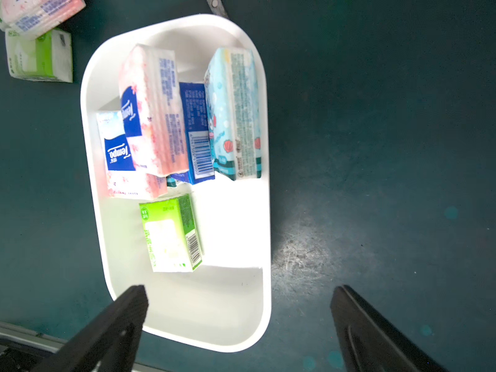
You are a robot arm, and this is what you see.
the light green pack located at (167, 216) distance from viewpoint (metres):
0.21
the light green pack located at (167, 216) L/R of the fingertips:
left
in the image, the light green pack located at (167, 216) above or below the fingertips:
above
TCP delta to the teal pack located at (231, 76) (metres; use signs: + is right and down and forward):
(-0.01, -0.08, 0.08)
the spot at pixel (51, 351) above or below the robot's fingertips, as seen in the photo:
below
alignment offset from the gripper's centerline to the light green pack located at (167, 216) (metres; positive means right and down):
(-0.07, 0.04)
